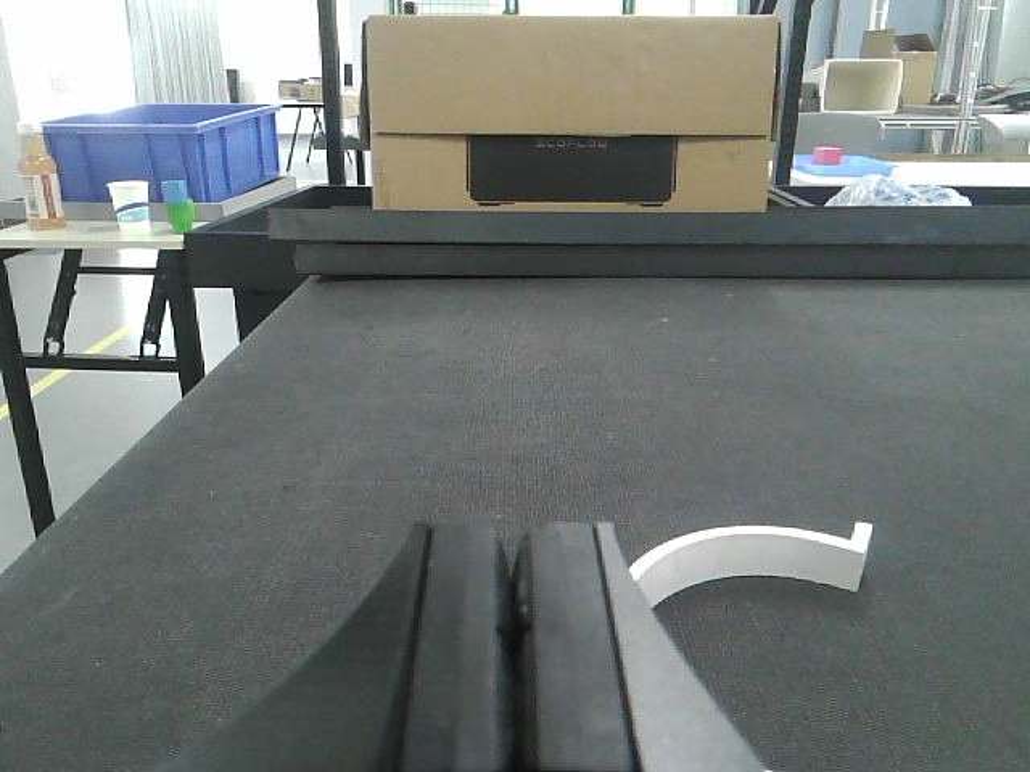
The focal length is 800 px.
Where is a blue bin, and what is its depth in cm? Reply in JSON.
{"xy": [219, 148], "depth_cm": 150.7}
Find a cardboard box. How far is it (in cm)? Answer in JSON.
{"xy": [538, 113], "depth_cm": 89.8}
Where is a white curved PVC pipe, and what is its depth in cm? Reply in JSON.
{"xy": [742, 550], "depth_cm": 38.4}
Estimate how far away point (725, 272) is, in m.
0.93
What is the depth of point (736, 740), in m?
0.07
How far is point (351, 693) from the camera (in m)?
0.08
